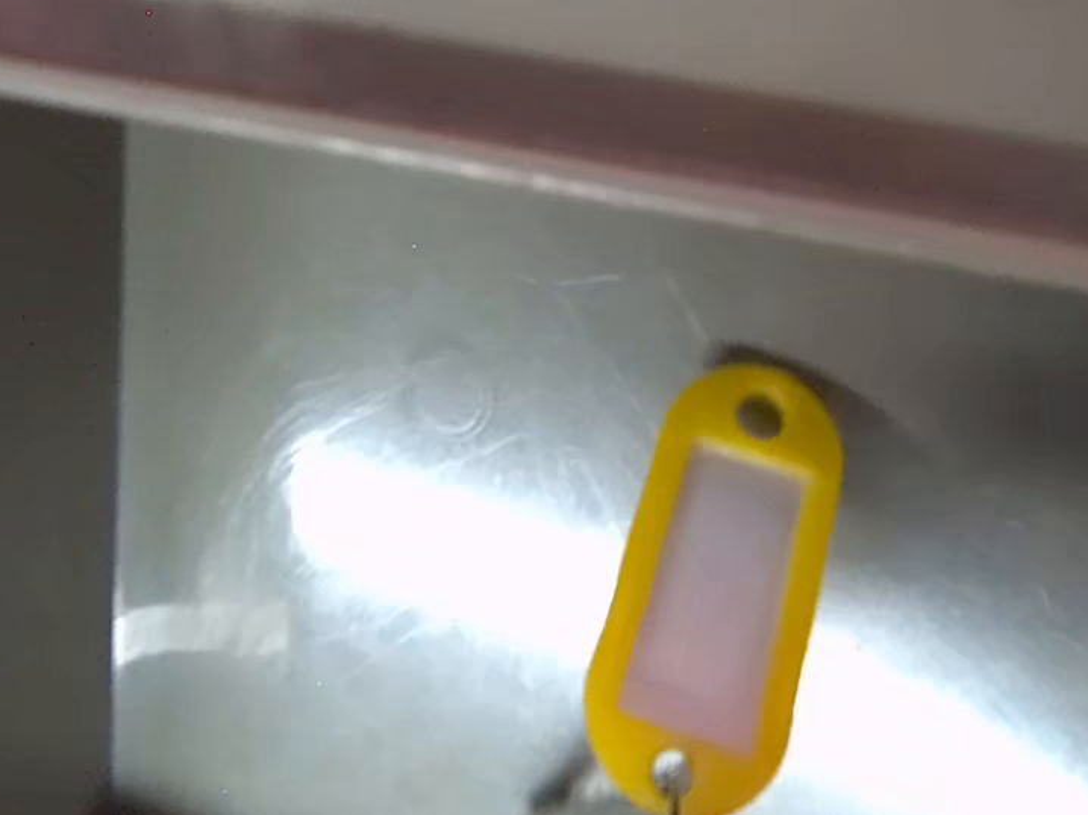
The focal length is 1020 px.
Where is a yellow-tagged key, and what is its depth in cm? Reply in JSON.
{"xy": [697, 664], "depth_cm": 12.0}
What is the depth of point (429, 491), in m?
0.14
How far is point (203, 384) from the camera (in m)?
0.14
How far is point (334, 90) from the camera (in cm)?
6.9
